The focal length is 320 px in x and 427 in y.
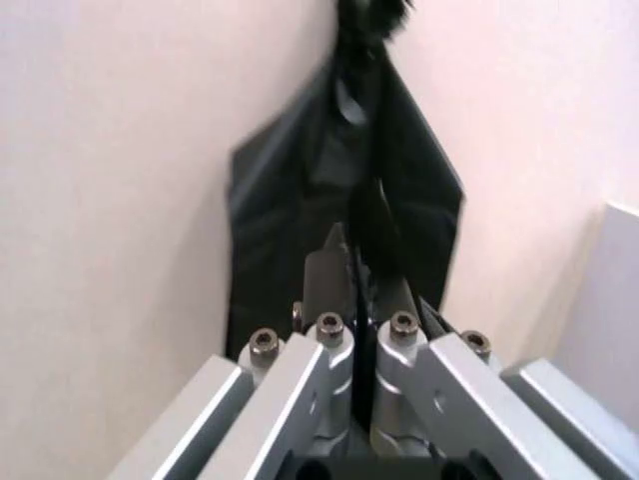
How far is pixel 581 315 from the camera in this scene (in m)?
0.693

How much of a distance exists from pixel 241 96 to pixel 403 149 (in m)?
0.181

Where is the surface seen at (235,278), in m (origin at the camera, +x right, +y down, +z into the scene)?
(-0.076, 0.025, 0.288)

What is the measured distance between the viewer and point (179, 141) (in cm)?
30.1

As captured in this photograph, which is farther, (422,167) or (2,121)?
(422,167)

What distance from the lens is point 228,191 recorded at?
280mm

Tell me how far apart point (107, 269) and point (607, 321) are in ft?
2.833

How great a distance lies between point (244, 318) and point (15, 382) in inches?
8.73

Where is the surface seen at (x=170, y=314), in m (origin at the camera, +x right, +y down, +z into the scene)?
(-0.163, 0.059, 0.348)

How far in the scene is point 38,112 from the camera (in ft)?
0.825

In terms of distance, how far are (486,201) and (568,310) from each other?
39.4 cm

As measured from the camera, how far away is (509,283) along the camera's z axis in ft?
1.996

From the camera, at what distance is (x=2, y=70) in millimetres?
237

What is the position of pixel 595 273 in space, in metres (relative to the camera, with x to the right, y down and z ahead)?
(0.570, 0.049, 0.666)

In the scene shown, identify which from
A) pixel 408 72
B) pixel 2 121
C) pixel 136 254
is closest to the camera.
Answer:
pixel 2 121

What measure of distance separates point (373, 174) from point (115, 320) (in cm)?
30.2

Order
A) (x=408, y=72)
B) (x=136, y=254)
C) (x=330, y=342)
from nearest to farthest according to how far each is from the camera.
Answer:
(x=330, y=342), (x=136, y=254), (x=408, y=72)

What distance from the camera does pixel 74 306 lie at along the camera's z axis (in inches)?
11.99

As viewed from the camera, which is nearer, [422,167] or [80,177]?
[80,177]

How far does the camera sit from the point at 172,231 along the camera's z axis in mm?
323

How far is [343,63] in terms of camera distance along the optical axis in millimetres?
321

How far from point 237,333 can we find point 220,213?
0.096 metres
